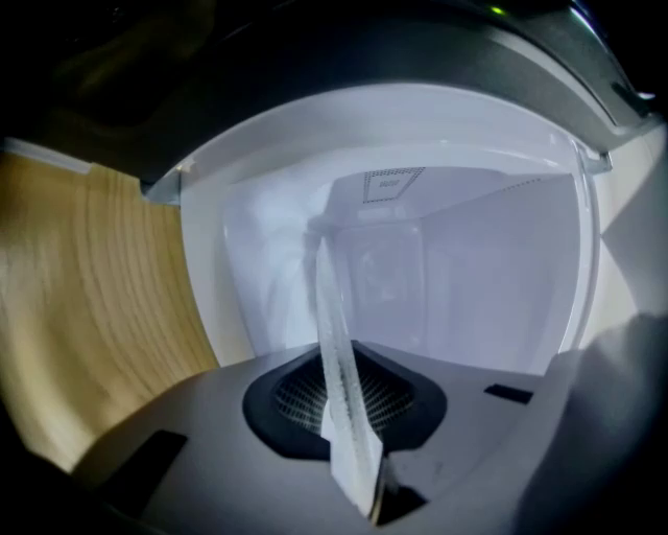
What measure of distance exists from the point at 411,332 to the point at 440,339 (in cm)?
6.7

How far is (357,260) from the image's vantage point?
311 mm

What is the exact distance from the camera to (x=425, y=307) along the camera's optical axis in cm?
29.0

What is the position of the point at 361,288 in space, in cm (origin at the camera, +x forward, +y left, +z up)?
(31.7, -4.7, -4.6)

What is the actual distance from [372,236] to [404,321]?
0.616 feet

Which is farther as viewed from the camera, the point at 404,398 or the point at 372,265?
the point at 372,265

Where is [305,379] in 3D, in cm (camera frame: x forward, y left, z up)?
(7.5, 1.8, -6.3)

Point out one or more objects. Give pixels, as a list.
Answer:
- turntable plate [338, 356]

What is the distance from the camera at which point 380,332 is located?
31.6 cm

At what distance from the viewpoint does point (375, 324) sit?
0.32m

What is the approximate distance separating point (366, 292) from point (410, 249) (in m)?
0.12

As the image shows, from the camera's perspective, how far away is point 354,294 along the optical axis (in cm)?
32.1

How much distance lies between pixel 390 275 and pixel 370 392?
0.25 meters

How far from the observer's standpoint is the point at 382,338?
1.035 ft

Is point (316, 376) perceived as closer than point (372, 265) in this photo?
Yes

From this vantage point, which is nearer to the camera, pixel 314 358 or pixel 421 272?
pixel 314 358

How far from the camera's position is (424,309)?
291 millimetres

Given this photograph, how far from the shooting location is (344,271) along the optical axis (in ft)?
1.03
